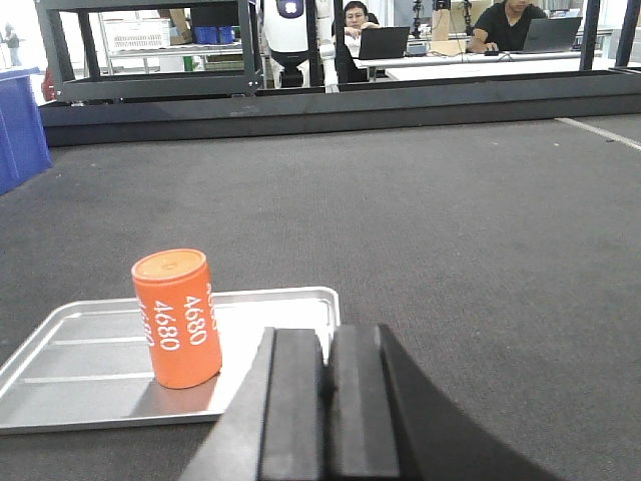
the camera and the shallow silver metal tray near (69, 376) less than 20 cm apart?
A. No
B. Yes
A.
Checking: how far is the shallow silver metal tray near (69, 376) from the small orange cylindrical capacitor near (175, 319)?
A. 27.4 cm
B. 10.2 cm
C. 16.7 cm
B.
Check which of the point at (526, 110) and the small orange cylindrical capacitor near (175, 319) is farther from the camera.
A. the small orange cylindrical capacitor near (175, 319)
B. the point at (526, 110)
B.
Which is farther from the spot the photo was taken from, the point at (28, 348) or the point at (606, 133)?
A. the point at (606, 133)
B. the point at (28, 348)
A.
